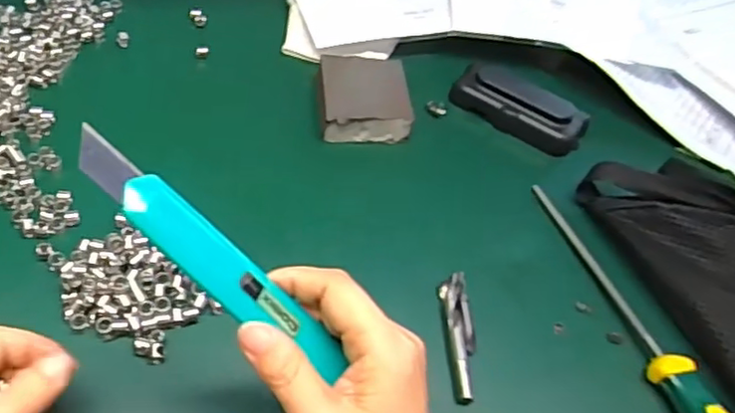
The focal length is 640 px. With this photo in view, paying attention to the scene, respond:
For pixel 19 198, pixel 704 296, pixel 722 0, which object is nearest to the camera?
pixel 19 198

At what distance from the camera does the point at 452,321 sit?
0.424 meters

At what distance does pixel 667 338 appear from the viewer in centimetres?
45.7

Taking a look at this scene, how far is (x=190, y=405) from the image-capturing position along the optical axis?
0.354 metres

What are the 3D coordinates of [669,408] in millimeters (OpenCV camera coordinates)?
(171, 117, 425)

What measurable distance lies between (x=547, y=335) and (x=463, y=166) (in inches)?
5.63

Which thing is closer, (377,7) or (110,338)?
(110,338)

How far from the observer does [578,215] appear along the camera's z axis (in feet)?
1.670

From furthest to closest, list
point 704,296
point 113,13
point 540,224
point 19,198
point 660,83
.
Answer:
point 660,83 > point 113,13 > point 540,224 > point 704,296 > point 19,198

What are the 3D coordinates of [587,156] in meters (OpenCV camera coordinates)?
(0.171, -0.042, 0.562)

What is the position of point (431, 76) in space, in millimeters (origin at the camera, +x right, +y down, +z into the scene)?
(54, -119, 597)

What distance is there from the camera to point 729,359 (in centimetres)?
44.0

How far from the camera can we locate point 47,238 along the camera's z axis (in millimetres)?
397

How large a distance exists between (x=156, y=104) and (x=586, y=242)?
343 millimetres

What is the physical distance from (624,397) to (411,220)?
168 millimetres

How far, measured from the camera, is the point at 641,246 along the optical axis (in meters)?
0.481

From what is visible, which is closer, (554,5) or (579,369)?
(579,369)

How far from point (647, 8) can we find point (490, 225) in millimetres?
409

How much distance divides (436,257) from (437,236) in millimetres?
16

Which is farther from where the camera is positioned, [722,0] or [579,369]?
[722,0]

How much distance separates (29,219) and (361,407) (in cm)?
26.8

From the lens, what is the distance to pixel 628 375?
44.0 cm

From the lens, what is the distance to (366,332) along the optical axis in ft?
0.899
